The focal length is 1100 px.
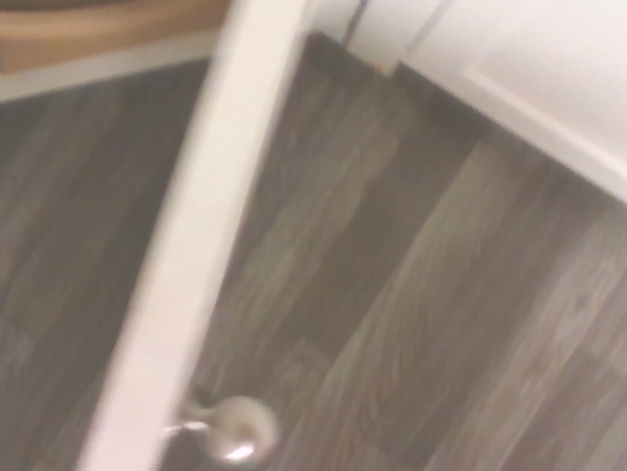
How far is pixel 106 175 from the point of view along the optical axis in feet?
3.569

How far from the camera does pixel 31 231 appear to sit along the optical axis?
1080 mm

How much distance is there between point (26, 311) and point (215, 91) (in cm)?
81.4

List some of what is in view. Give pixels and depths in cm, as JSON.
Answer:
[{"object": "round silver knob", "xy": [238, 433], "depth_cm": 34.7}]

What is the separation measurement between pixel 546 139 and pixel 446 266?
0.551ft

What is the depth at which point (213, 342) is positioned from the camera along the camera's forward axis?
1.091 m

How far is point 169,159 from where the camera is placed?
3.587 ft

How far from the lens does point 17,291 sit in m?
1.077

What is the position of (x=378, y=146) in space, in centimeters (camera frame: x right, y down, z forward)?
(6.5, -8.9, 111.0)

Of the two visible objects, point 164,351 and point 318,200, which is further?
point 318,200

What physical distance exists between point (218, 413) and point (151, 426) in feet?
0.141

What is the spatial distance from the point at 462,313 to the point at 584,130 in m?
0.234

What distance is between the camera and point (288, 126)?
110.4 cm

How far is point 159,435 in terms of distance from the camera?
307 mm

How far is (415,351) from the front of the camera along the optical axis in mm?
1106

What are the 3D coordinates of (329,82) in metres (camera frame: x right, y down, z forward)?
(0.017, -0.154, 1.109)

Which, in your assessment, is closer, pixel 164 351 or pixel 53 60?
pixel 164 351
